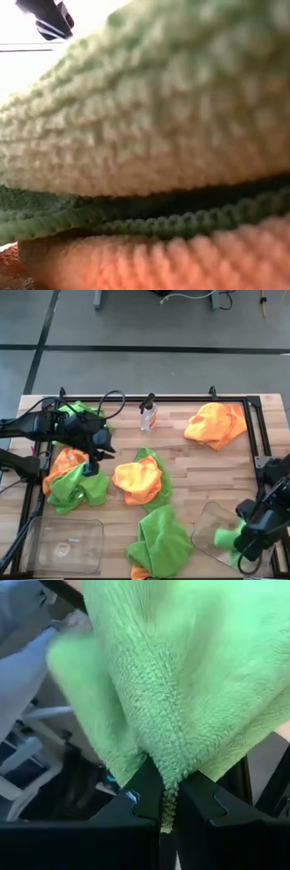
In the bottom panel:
how far away is the point at (7, 749) from the camera in this shot
=> 116.9 centimeters
Give me the range from the camera to the point at (142, 785).
=> 7.6 centimeters
Okay, the point at (184, 831) versus the point at (33, 755): which one's closer to the camera?
=> The point at (184, 831)
Between the point at (91, 766) and the point at (233, 800), which is further from where the shot was taken?
=> The point at (91, 766)
Depth reading at the point at (177, 806)?
=> 8.5 centimeters
Based on this photo, what's the distance between the point at (7, 749) and the point at (177, 806)?
=> 125.4 centimeters
